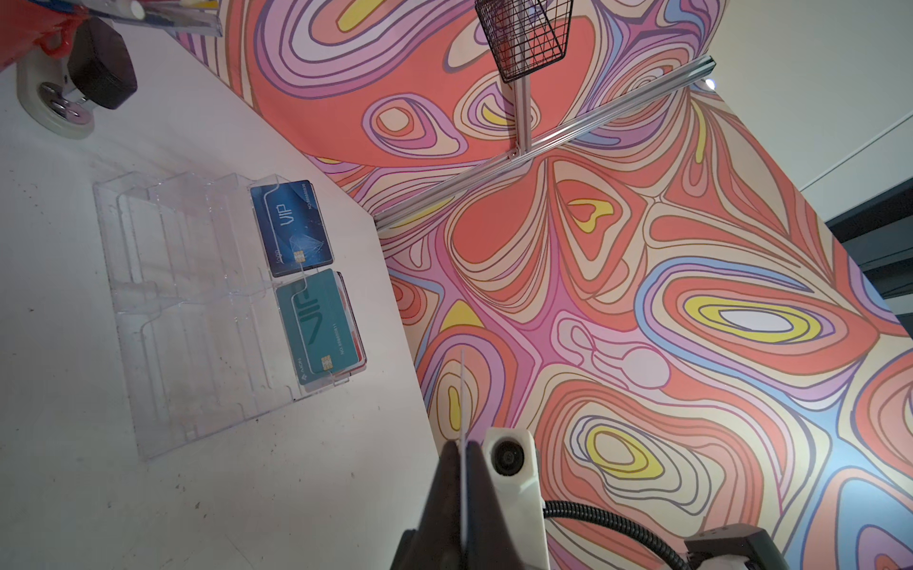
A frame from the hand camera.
Want the blue credit card seen at (290, 220) farther from the image centre? Push it from which side, right or left? right
To move the blue credit card seen at (290, 220) off the picture by the shortest route, should it be slid right or left? left
